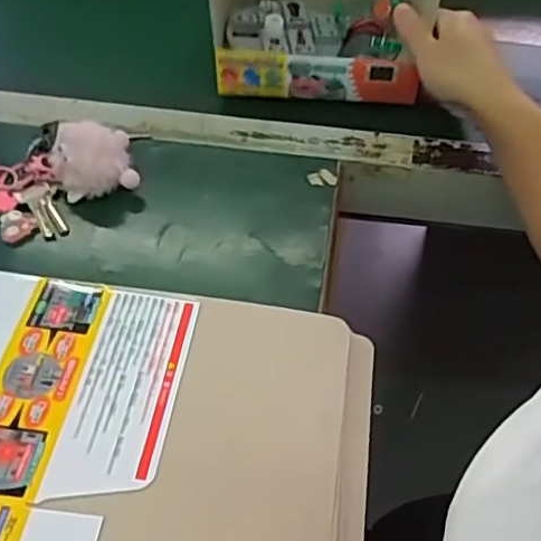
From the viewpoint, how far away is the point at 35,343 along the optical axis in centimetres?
40.1

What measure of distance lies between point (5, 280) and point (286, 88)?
27.9 cm

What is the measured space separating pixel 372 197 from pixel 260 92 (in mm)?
132

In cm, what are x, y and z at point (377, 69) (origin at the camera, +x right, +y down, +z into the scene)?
(8.9, -16.6, 55.6)

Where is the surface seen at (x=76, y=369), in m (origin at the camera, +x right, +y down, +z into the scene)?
(-0.109, 0.057, 0.392)

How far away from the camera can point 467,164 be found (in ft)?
1.745

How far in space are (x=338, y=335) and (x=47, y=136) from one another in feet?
0.908

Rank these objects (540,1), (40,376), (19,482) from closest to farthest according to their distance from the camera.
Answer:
1. (19,482)
2. (40,376)
3. (540,1)

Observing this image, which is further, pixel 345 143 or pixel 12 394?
pixel 345 143

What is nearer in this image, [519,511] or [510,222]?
[519,511]

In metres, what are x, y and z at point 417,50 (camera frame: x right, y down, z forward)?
(0.118, -0.175, 0.531)

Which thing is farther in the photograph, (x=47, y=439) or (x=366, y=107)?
(x=366, y=107)

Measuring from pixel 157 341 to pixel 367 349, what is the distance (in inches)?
5.18

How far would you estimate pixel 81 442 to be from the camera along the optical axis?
14.30 inches

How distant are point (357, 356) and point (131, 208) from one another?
0.201 meters

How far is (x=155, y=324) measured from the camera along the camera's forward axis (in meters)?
0.412

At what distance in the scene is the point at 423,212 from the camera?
56.4cm

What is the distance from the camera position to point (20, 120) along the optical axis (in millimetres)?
568

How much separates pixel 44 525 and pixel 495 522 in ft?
0.712

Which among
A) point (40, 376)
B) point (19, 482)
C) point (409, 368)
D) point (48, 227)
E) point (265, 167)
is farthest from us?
point (409, 368)

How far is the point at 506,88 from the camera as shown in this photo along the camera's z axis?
18.96 inches

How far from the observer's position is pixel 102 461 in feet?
1.170

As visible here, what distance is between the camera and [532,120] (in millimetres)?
466
